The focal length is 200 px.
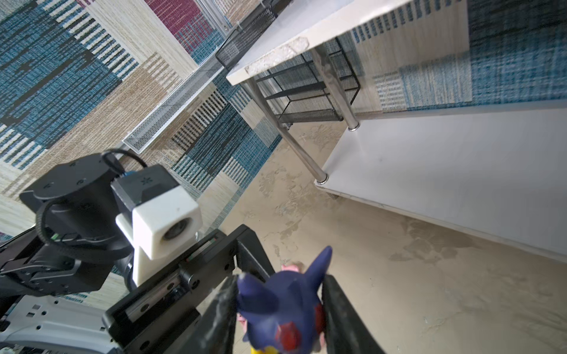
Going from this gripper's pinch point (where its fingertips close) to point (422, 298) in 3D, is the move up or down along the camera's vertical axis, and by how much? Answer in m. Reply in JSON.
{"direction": "down", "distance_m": 0.120}

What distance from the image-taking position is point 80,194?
6.35 inches

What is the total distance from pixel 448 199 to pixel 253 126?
0.712 m

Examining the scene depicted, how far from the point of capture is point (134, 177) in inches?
4.76

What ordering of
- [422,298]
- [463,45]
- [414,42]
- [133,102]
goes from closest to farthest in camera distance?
[422,298], [463,45], [414,42], [133,102]

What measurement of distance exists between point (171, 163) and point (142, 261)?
64.0 cm

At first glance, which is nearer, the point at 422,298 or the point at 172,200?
the point at 172,200

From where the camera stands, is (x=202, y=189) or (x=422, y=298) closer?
(x=422, y=298)

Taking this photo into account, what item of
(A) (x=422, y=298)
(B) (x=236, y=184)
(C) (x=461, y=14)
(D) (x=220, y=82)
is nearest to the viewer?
(A) (x=422, y=298)

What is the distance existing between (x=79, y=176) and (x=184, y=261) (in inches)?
4.52

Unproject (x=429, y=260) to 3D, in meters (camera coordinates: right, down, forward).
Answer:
(0.233, 0.127, 0.312)

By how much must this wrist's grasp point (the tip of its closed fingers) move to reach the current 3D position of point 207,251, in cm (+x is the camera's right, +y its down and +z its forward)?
(-6.5, 1.5, 8.7)

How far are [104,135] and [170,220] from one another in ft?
2.210

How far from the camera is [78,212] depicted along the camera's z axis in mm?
166

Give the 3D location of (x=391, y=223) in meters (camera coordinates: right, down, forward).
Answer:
(0.211, 0.088, 0.380)

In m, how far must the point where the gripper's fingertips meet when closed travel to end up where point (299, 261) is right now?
0.387

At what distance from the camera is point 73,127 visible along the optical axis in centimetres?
55.1

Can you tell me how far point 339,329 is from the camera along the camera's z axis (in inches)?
2.46

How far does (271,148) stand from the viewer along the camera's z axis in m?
0.931

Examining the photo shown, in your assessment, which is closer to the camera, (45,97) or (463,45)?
(463,45)

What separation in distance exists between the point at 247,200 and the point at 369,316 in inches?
20.07

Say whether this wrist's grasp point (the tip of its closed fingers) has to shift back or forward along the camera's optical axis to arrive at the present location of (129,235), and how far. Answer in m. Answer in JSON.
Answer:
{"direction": "forward", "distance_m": 0.028}

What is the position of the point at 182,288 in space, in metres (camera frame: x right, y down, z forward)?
(-0.084, 0.092, 0.171)

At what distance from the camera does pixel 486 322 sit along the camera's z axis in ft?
0.800

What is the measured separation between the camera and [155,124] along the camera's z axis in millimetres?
625

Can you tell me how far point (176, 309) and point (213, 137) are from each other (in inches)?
26.34

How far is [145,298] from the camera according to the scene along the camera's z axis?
0.152 metres
